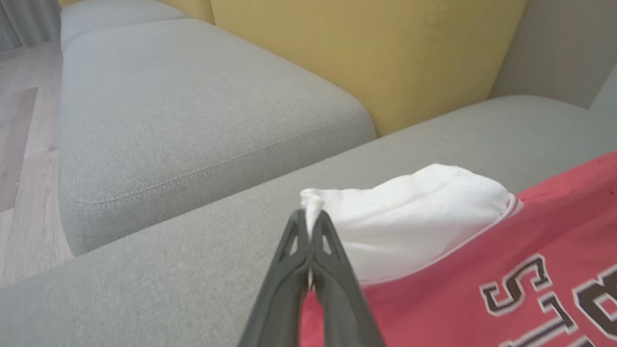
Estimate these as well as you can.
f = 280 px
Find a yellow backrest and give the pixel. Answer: <371, 48>
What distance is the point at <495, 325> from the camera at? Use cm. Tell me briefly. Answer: The camera is 17.9 cm from the point at <495, 325>.
